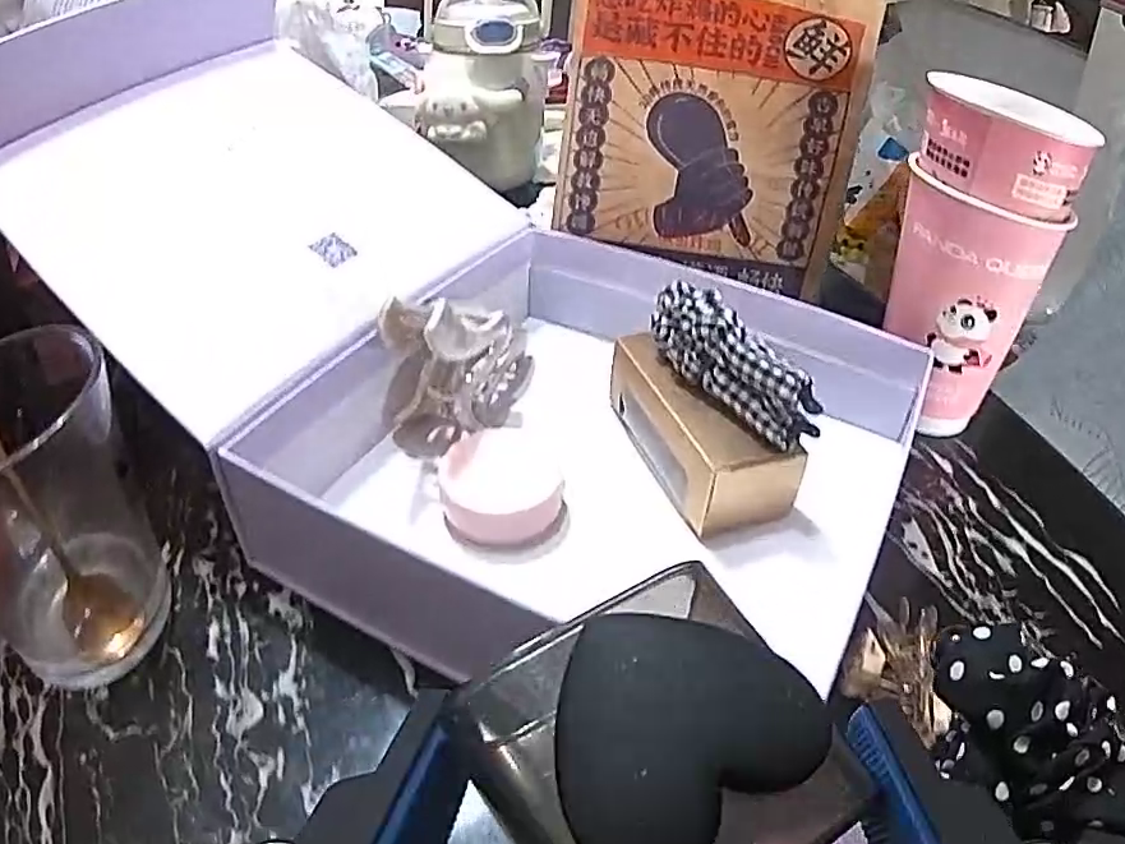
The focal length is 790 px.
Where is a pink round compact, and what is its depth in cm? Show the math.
Pixel: (501, 478)
Edges: (439, 489), (563, 489)
Apparent span = 563 − 439 = 124 px
True span ≈ 4.8 cm
Distance from the camera = focal length × true span / apparent span = 790 × 4.8 / 124 = 30.6 cm
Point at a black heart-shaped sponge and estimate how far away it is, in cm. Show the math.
Pixel: (671, 714)
Edges: (584, 630), (719, 798)
Apparent span = √((719 − 584)² + (798 − 630)²) = 216 px
True span ≈ 2.6 cm
Distance from the camera = focal length × true span / apparent span = 790 × 2.6 / 216 = 9.5 cm
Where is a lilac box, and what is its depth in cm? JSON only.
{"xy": [210, 202], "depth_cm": 29.8}
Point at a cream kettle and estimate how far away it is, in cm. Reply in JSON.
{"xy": [487, 74], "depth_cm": 48.6}
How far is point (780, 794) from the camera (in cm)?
9.1
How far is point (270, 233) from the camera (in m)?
0.307
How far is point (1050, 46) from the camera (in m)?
1.713
